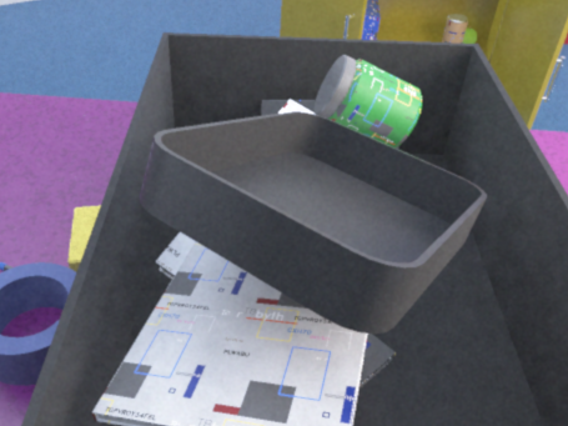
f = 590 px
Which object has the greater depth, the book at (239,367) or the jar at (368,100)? The jar.
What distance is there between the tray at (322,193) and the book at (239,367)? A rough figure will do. 188 mm.
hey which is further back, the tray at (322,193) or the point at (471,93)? The point at (471,93).
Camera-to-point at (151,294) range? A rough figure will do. 632 mm.
